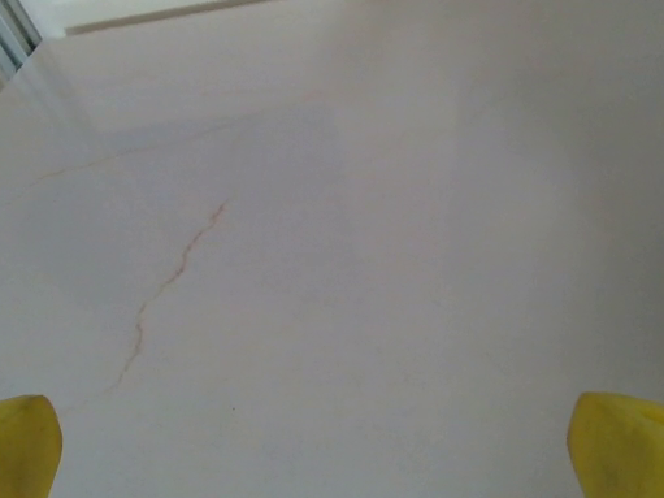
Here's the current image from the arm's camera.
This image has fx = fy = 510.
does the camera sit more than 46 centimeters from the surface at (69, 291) no
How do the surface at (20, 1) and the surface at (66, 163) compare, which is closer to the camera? surface at (66, 163)
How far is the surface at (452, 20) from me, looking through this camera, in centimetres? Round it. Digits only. 34
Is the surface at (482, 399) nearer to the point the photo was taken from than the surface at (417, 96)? yes
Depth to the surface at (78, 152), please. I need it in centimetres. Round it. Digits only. 31
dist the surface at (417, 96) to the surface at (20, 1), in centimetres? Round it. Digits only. 38
